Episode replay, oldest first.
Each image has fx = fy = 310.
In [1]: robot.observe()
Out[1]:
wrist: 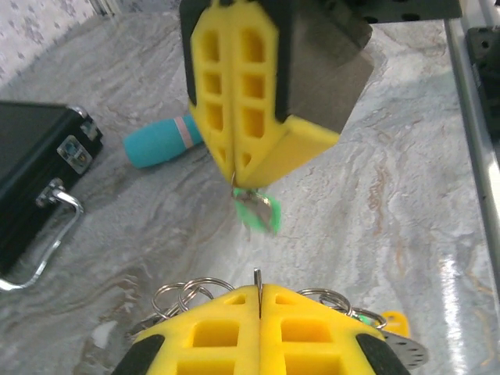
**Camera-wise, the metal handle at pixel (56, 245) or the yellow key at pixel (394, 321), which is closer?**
yellow key

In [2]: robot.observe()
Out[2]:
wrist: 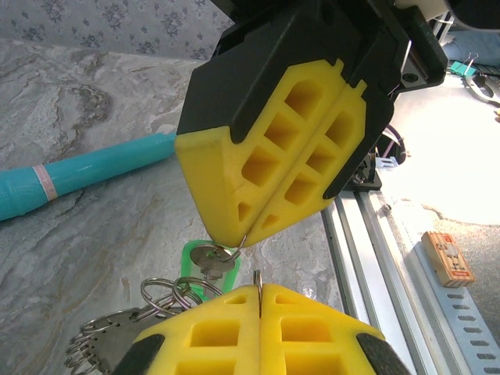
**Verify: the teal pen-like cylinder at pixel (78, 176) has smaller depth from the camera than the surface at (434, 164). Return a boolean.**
true

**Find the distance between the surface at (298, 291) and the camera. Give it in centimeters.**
29.0

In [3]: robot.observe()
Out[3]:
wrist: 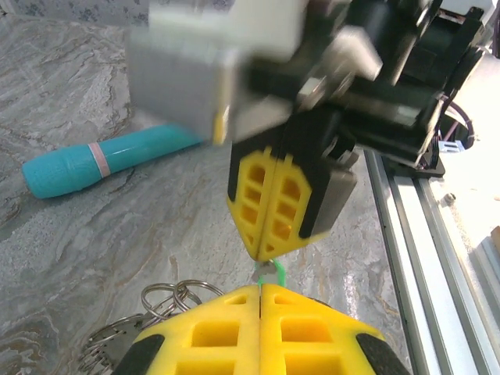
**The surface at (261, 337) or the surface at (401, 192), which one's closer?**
surface at (261, 337)

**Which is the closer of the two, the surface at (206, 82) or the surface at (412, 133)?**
surface at (206, 82)

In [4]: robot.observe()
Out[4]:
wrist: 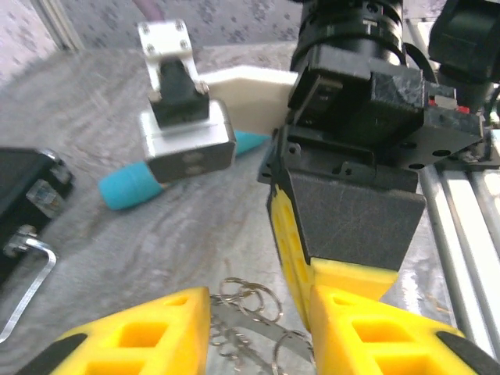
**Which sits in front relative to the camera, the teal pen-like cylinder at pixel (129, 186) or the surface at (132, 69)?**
teal pen-like cylinder at pixel (129, 186)

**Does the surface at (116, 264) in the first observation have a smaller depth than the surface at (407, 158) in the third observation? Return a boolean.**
false

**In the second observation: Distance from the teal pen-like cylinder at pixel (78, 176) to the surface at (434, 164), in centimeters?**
48.1

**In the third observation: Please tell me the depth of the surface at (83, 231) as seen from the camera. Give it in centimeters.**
28.8

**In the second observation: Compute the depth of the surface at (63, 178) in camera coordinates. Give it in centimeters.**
30.6

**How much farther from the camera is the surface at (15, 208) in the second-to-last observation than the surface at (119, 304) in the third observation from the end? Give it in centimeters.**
4.2

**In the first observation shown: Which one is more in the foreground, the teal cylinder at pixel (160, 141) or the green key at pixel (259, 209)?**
green key

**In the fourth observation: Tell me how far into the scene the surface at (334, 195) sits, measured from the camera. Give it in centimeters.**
12.0

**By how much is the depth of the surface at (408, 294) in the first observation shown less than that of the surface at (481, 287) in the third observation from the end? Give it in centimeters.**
8.8

